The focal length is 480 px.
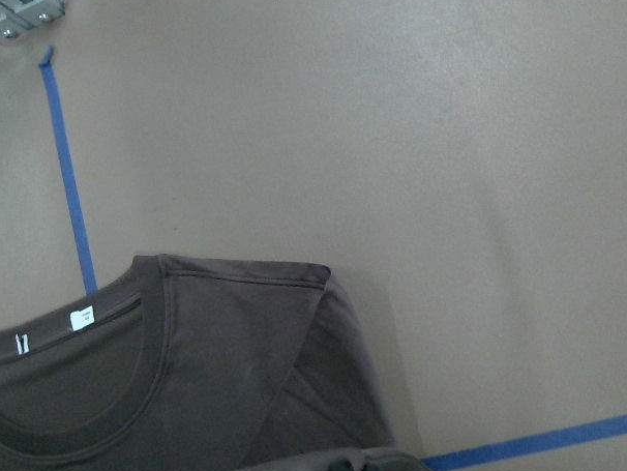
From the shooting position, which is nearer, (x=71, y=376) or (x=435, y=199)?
(x=435, y=199)

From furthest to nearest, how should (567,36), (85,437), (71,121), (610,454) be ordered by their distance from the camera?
(71,121) > (85,437) > (567,36) > (610,454)

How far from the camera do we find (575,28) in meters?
0.292

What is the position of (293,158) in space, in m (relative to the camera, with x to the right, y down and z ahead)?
(-0.014, -0.052, 0.325)

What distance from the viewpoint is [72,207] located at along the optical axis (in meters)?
0.359

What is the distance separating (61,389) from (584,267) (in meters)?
0.357

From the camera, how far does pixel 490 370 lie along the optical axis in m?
0.284

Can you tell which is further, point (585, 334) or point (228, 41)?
point (228, 41)

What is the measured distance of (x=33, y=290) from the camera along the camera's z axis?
359 millimetres

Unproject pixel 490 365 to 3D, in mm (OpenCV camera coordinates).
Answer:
(106, 78, 284)

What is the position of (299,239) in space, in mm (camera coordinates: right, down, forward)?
(-9, 3, 317)

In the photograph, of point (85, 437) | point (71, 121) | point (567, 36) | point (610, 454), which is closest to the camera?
point (610, 454)

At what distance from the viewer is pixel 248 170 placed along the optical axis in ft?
1.084

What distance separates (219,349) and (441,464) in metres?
0.155

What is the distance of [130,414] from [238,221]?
152 mm

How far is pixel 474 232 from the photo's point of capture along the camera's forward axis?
0.965 feet

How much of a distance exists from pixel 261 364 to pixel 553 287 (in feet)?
0.609

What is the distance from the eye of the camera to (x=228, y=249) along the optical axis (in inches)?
12.91

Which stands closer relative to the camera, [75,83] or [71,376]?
[71,376]

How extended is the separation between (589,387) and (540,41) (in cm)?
20.9

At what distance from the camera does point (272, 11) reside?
13.32 inches

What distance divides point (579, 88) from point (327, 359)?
0.743 ft

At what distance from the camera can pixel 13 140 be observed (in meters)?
0.376
